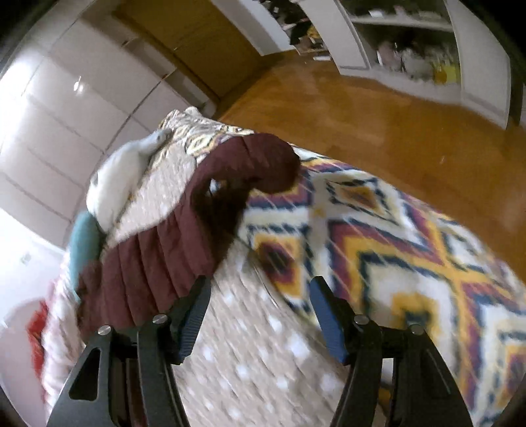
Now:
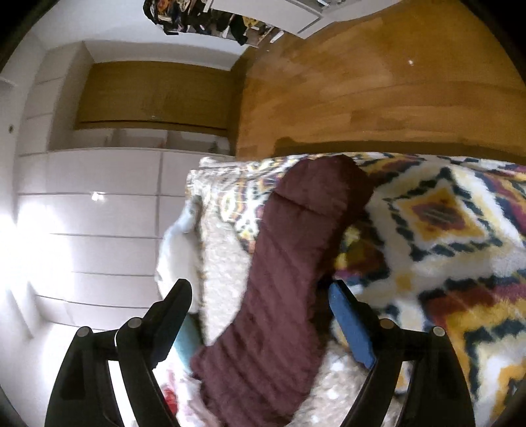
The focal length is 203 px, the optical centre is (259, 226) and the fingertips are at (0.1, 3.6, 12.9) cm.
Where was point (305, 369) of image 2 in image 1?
[202, 266]
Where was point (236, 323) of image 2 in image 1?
[158, 227]
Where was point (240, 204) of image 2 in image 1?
[211, 145]
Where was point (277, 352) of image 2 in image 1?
[186, 251]
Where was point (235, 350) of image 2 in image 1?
[145, 248]
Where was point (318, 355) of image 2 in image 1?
[217, 255]
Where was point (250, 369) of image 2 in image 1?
[152, 268]
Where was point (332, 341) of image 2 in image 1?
[238, 243]
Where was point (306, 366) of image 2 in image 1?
[204, 264]
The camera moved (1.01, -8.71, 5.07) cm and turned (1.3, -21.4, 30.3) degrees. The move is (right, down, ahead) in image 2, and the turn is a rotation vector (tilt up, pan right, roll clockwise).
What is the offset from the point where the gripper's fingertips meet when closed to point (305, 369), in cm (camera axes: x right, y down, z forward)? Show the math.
Same point in image 1: (202, 266)
Lens distortion: too large to triangulate
Depth by eye ≈ 14.6 cm
Right of the camera ≈ 4.2 cm
Down from the camera ≈ 12.9 cm
From the fingertips = (right, down, depth) - fingertips = (4.2, 12.9, 14.6) - (0.1, 3.6, 12.9) = (4.1, 9.3, 1.7) cm
Would the fingertips close on that exact spot? no
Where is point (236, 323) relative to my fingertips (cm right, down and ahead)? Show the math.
Same point in image 1: (158, 227)
Lens distortion: too large to triangulate
Depth by eye ≈ 25.0 cm
Right of the camera ≈ -3.2 cm
Down from the camera ≈ 13.1 cm
From the fingertips = (right, down, depth) - fingertips = (-3.2, 13.1, 25.0) - (0.1, 3.6, 12.9) = (-3.3, 9.5, 12.1) cm
Would the fingertips close on that exact spot? no
